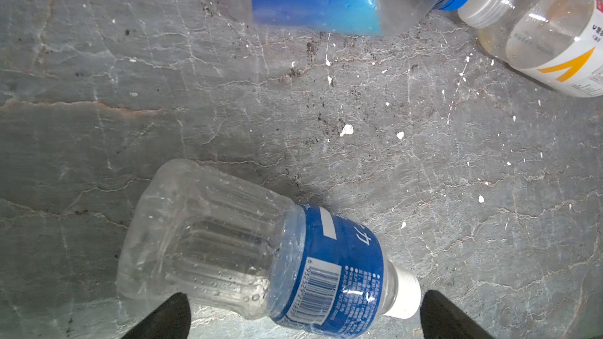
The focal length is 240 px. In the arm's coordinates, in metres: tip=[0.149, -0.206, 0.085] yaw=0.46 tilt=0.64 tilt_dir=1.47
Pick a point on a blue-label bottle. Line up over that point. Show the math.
Blue-label bottle: pixel (268, 252)
Going straight down, the gripper lands at: (294, 296)
Gap right in the picture ≈ -0.012 m
Gap up in the picture ≈ 0.019 m
Picture right, in the arm's axes = (cos(yaw), sin(yaw)) = (cos(0.46), sin(0.46)) = (0.896, 0.444)
Picture up, in the arm's axes = (-sin(yaw), cos(yaw)) = (-0.444, 0.896)
Move = gap right × picture right + gap up × picture up = -0.012 × (0.896, 0.444) + 0.019 × (-0.444, 0.896) = (-0.019, 0.012) m
Target = tip + move = (0.149, -0.206) + (-0.019, 0.012) = (0.130, -0.194) m
Length of the move = √((-0.019)² + 0.012²) = 0.022 m
Already lined up (within 0.02 m)? 0.022 ≥ 0.02, so no
